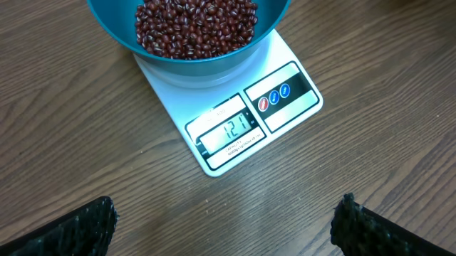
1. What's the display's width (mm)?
20 mm
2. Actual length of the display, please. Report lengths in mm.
51 mm
